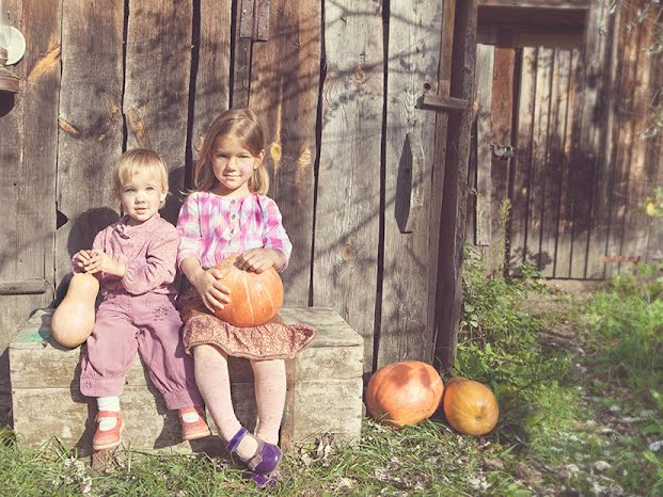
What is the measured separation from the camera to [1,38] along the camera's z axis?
3527 mm

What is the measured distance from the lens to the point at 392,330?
13.4ft

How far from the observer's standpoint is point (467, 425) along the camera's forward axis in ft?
12.0

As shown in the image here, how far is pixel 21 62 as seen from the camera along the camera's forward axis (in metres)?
3.62

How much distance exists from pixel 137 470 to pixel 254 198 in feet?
4.58

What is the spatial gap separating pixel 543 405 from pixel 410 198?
54.3 inches

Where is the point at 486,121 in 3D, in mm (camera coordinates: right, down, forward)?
(1415, -1166, 6446)

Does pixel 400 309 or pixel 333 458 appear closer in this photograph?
pixel 333 458

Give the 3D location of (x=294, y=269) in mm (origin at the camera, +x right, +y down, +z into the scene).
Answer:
(-208, 116, 3932)

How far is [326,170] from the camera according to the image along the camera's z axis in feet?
12.7

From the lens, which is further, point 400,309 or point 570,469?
point 400,309

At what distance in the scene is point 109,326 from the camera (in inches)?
124

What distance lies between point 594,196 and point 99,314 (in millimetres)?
5241

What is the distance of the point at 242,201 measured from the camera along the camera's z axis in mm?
3544

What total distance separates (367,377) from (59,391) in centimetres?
171

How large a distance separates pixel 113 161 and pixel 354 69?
1379mm

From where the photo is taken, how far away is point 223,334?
312 centimetres

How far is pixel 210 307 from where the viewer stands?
3150mm

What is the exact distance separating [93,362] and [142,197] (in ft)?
2.67

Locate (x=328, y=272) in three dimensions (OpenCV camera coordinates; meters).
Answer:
(-0.02, 0.13, 3.96)
